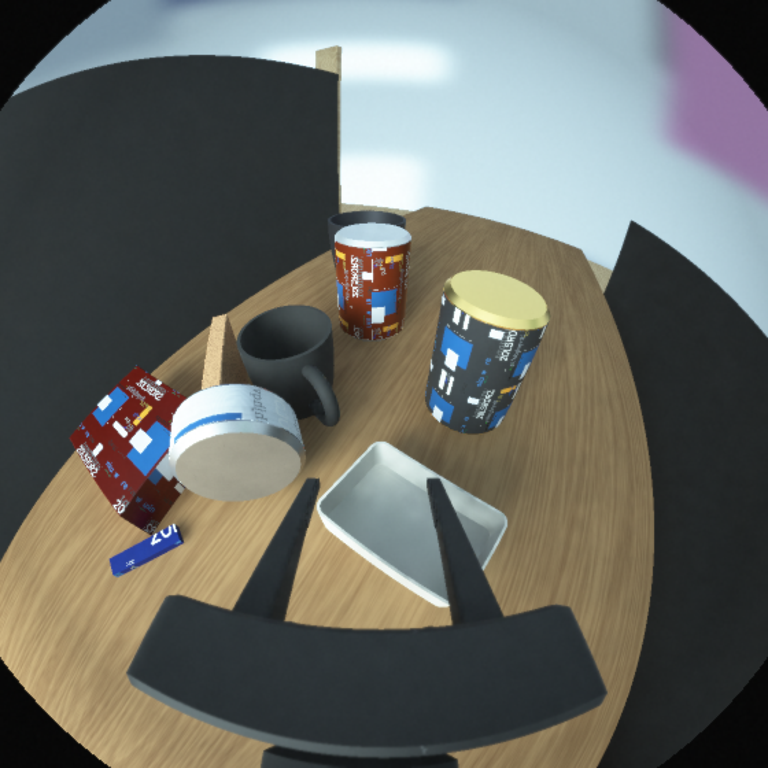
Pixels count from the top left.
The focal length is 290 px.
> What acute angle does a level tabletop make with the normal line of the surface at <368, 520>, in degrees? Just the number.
90
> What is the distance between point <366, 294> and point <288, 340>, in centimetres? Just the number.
8
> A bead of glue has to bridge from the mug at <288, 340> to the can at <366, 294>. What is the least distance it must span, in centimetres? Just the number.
5
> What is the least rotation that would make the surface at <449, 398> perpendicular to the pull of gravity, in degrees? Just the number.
90
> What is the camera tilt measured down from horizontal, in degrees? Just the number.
46
